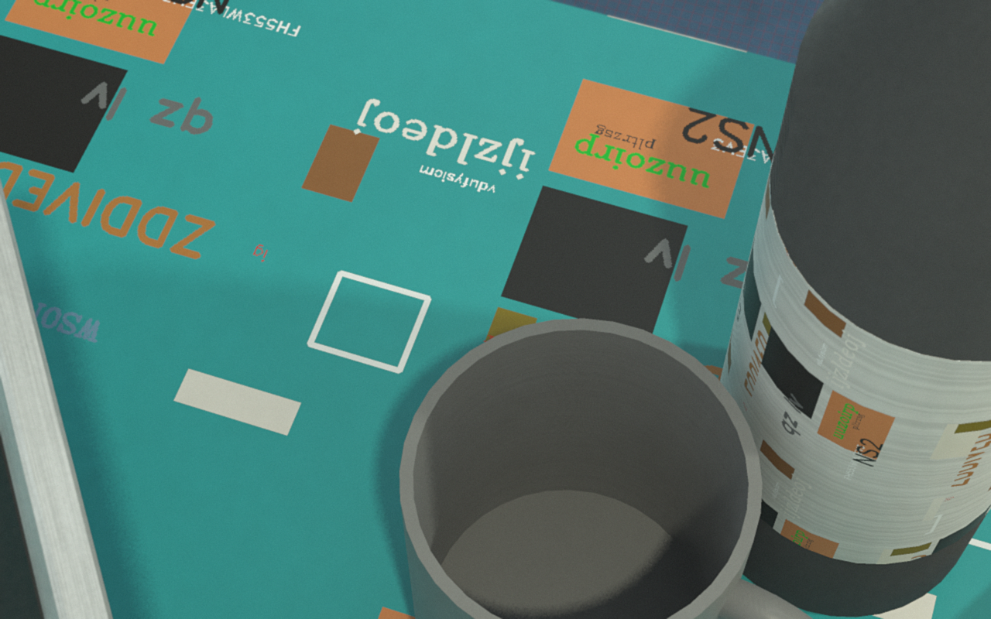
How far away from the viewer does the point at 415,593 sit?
424mm

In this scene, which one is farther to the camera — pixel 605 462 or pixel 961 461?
pixel 605 462

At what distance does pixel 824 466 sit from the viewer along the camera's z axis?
40.9 centimetres

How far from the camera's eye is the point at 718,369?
519mm

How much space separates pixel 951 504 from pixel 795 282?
0.286 feet

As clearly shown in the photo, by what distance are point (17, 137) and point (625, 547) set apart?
0.229 metres

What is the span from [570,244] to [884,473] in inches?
6.39

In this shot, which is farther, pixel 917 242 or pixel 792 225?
pixel 792 225

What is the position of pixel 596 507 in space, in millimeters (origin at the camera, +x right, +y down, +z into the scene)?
(28, 54, 494)

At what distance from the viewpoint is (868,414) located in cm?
38.0

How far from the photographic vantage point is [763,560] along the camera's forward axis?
47.1 centimetres

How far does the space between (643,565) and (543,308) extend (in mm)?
85

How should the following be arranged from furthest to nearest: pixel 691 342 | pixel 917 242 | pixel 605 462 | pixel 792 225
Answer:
pixel 691 342
pixel 605 462
pixel 792 225
pixel 917 242

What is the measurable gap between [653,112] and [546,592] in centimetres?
16.3

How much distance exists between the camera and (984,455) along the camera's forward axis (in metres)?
0.395

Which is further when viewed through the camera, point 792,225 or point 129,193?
point 129,193

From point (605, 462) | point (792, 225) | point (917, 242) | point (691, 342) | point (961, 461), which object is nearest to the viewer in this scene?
point (917, 242)

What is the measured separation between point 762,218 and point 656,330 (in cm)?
14.5

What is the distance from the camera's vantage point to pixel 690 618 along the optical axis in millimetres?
381

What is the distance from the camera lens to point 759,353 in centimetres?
40.2

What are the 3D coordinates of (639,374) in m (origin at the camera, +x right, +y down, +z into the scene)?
(0.034, 0.016, 0.427)

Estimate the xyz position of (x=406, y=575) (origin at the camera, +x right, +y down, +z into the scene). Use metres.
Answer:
(-0.024, 0.072, 0.489)

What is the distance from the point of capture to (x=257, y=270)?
0.535 metres
